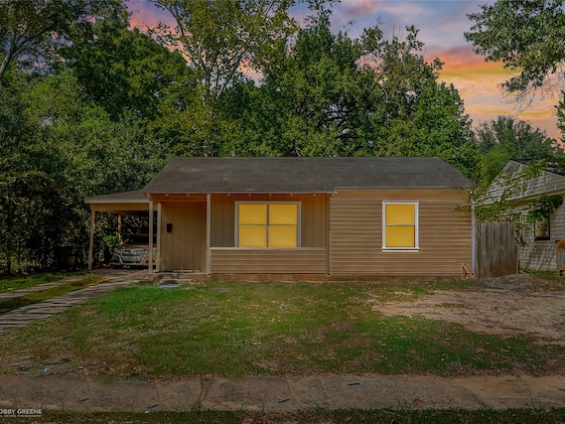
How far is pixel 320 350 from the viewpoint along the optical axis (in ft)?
22.3

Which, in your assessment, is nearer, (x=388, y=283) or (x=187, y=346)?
(x=187, y=346)

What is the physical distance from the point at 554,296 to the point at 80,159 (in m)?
18.4

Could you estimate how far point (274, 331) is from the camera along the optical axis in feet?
26.0

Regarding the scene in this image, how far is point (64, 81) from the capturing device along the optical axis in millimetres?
34151

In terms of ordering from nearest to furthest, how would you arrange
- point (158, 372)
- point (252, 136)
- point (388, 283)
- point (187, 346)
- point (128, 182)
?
point (158, 372)
point (187, 346)
point (388, 283)
point (128, 182)
point (252, 136)

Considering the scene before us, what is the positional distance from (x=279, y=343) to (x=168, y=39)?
1174 inches

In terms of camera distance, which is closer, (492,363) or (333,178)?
(492,363)

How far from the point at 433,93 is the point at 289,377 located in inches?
1090

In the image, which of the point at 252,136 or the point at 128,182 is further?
the point at 252,136

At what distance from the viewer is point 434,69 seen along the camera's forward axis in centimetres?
3184

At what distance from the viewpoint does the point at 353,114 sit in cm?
3193

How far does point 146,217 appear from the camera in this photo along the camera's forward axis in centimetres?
2137

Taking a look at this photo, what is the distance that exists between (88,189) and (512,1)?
61.3 ft

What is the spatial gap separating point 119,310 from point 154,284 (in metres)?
4.46

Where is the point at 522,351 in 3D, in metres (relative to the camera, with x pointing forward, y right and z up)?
(6.76, 3.42, -1.98)

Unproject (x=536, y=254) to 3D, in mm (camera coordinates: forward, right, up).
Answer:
(19661, 10530, -1769)

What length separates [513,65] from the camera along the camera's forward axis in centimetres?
1458

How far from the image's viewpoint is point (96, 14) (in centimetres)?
3343

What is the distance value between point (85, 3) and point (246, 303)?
30.0 meters

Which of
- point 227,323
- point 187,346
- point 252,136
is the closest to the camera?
point 187,346

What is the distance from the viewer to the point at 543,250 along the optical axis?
19.2 m

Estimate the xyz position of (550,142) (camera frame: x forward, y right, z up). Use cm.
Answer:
(5018, 2835, 735)
